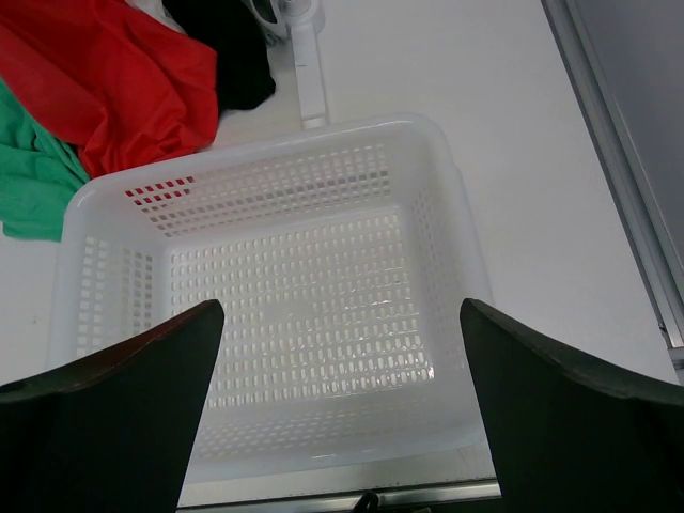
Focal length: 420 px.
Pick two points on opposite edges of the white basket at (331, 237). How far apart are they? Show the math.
True size ≈ 34.9 cm
Edges: (52, 337), (485, 273)
Apparent size = sqrt((485 - 52)^2 + (337 - 273)^2) = 438 px
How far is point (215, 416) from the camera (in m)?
0.401
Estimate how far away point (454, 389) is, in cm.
33.8
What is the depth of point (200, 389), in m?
0.130
